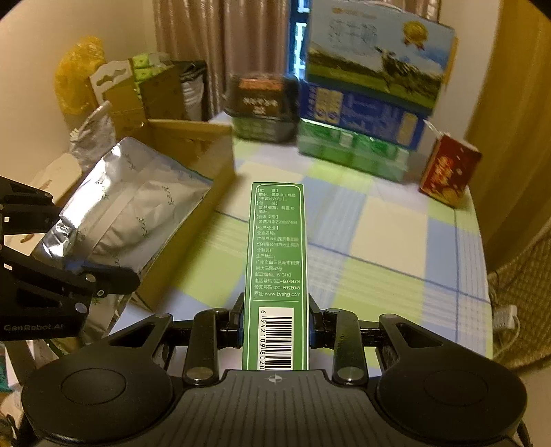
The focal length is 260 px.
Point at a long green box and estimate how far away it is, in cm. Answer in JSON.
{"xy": [276, 284], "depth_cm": 10.8}
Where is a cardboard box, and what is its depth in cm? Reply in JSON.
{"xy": [393, 52], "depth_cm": 34.6}
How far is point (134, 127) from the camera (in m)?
1.07
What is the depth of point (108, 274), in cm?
13.6
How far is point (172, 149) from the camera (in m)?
0.53
